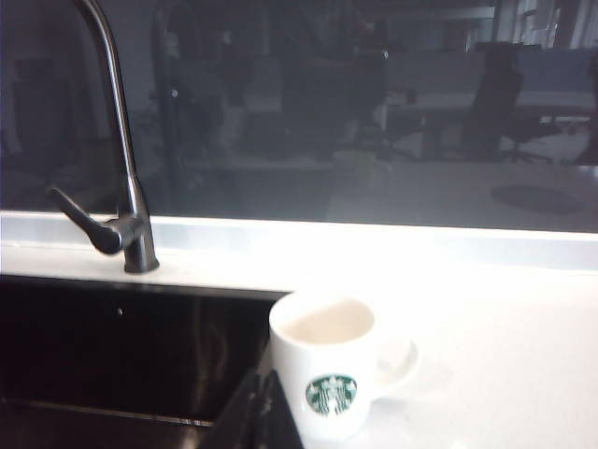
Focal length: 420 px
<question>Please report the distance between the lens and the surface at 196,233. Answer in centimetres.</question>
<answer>65.4 cm</answer>
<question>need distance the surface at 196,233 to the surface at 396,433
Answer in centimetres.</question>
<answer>42.4 cm</answer>
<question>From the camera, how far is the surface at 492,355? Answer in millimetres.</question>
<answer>427 mm</answer>
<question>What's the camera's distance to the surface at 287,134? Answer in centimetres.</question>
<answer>60.8 cm</answer>
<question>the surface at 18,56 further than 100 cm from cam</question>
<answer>no</answer>
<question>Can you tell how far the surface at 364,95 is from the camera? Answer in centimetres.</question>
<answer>57.8 cm</answer>
